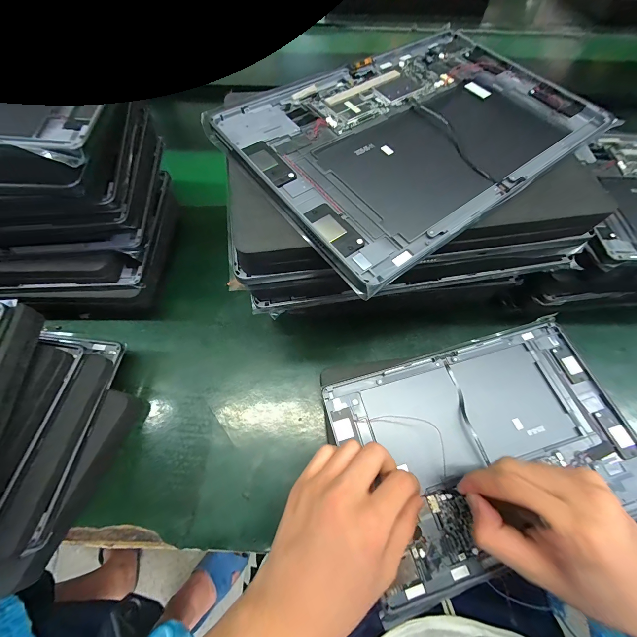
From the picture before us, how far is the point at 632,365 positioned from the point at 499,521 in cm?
26.6

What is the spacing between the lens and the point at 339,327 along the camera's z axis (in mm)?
317

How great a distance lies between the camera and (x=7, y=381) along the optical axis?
0.206 meters

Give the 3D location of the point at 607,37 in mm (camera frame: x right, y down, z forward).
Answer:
(608, -591, 594)

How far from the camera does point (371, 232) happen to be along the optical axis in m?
0.163

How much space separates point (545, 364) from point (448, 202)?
217mm

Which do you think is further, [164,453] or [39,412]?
[164,453]

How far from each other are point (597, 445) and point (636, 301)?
173 millimetres

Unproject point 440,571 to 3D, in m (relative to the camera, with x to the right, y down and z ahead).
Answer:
(0.092, 0.191, 0.214)

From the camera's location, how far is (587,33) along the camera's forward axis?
0.647 metres

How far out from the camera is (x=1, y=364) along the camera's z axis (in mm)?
201

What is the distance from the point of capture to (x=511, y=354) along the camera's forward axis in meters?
0.290

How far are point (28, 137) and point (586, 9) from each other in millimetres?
1065

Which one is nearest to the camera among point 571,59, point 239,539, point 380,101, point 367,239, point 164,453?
point 367,239

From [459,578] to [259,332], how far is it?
0.897 ft

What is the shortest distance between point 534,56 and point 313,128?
3.671 feet

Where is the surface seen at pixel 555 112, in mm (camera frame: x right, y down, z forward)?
(184, -160, 220)

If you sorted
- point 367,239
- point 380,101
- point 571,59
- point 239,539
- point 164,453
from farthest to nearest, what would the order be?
point 571,59 > point 164,453 > point 239,539 > point 380,101 > point 367,239

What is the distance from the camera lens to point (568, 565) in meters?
0.159

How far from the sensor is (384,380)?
0.274 meters

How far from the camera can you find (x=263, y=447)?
0.274 meters

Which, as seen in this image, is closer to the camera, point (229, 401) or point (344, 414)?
point (344, 414)
